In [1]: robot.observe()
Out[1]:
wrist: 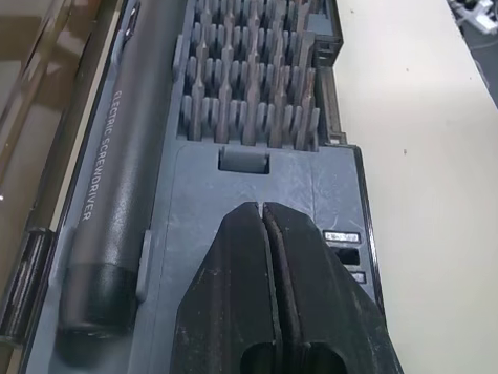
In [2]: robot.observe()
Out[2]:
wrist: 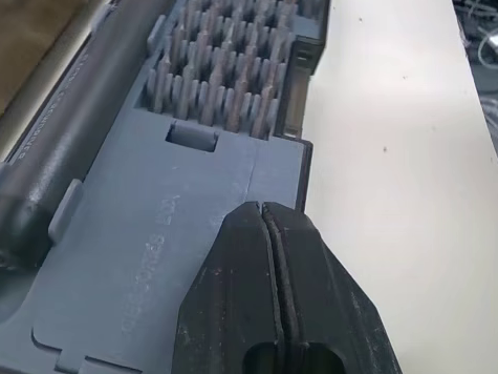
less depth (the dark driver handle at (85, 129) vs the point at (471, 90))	dark driver handle at (85, 129)
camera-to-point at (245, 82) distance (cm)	13.3
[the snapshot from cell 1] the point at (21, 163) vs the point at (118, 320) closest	point at (118, 320)
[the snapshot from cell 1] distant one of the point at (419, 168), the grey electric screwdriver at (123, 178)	point at (419, 168)
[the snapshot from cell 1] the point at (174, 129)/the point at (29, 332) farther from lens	point at (174, 129)
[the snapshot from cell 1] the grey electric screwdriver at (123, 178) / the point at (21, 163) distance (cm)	4.0
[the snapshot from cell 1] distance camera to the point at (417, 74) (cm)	16.3
